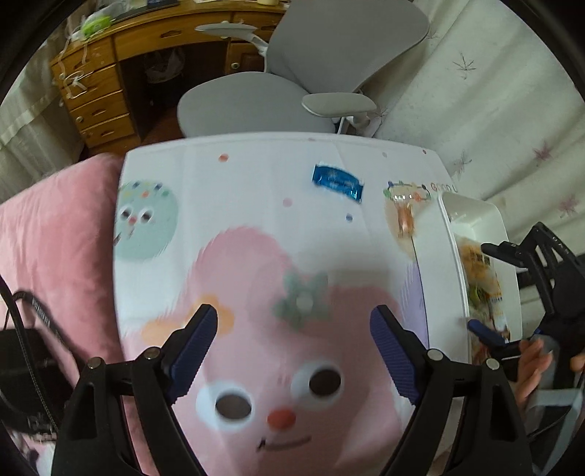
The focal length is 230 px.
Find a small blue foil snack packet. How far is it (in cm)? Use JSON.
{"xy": [338, 181], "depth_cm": 30.5}
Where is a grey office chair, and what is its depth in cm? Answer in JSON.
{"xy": [292, 84], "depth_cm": 67.8}
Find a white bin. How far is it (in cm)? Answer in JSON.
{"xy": [437, 271], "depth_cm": 27.3}
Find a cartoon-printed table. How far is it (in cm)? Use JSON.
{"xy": [255, 190], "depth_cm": 29.0}
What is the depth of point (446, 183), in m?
0.42
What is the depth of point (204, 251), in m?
0.25
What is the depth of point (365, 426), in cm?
22.4
